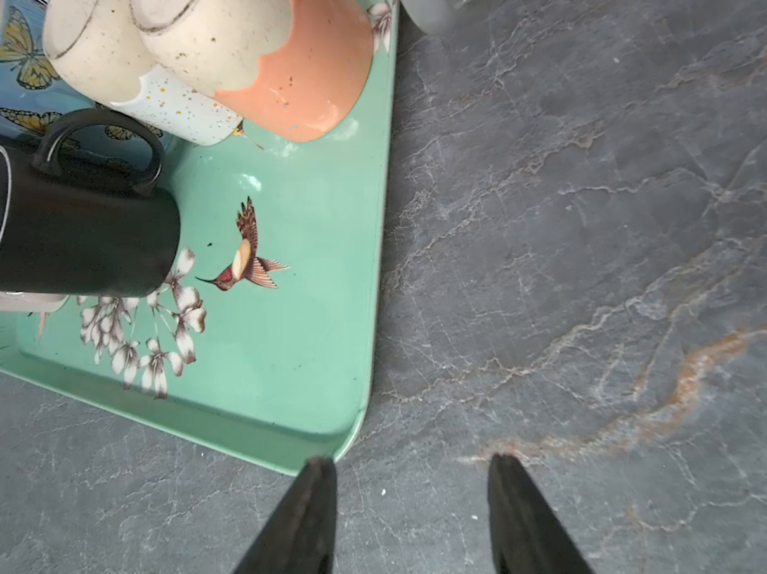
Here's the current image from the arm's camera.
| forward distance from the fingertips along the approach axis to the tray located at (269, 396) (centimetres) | 11.9 |
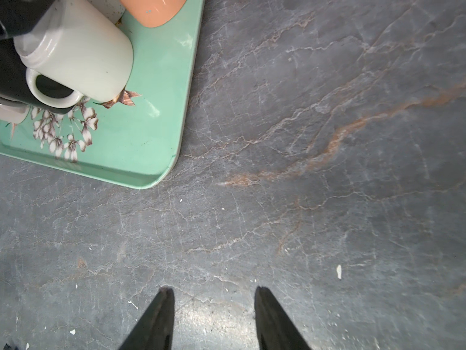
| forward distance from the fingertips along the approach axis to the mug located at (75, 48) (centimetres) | 17.1 |
